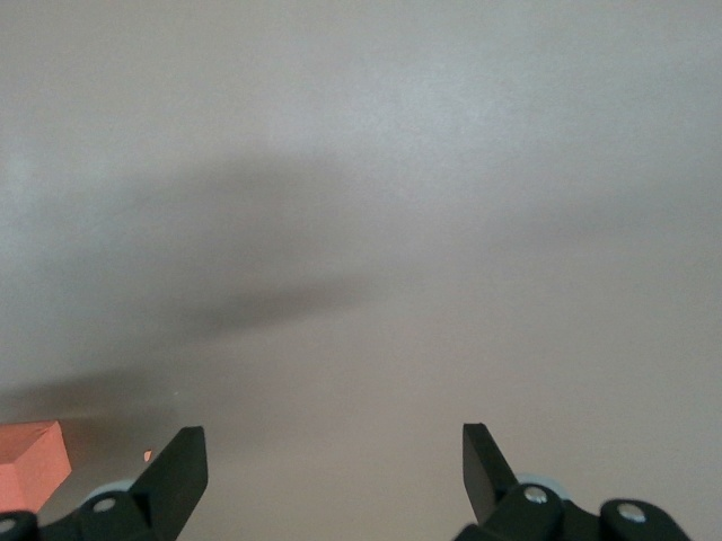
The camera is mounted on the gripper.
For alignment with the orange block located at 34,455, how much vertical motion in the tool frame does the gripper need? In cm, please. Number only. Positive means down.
12.2

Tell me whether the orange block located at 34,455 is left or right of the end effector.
left

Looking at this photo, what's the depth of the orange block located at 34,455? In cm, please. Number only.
37.3

